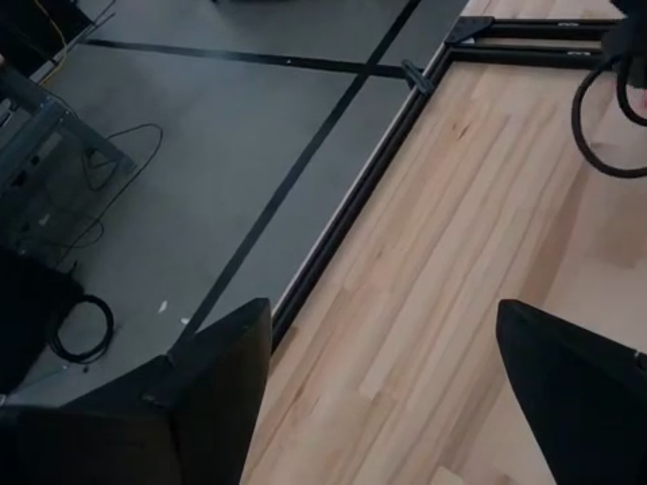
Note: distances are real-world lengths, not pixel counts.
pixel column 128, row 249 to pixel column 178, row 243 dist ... 0.35 m
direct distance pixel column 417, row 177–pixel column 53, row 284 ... 2.20 m
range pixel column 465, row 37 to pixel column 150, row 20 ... 3.96 m
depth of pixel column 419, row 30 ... 2.23 m
